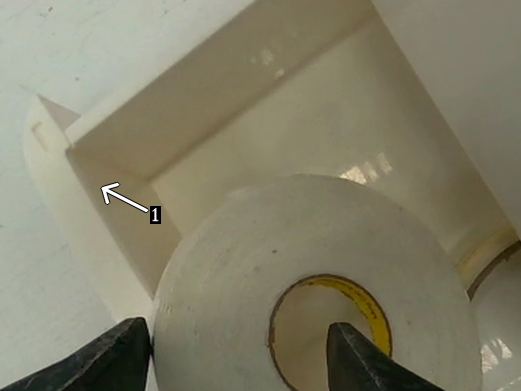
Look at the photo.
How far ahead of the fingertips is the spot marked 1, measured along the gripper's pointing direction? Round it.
5 centimetres
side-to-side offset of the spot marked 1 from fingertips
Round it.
5 centimetres to the left
